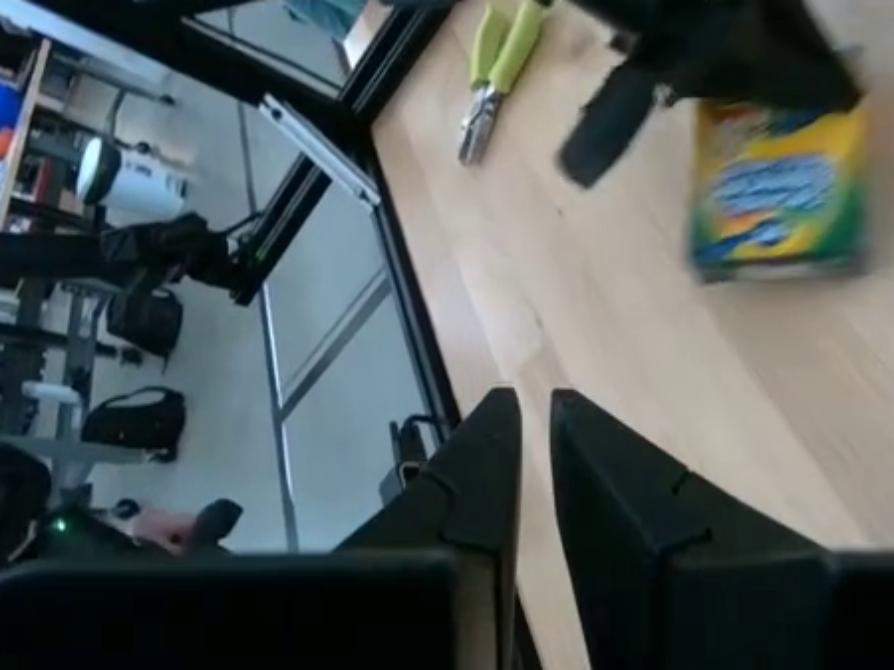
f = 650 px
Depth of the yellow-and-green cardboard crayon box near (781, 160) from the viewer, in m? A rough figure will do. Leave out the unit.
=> 0.29
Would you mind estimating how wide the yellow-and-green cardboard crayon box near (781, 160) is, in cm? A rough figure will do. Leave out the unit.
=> 7
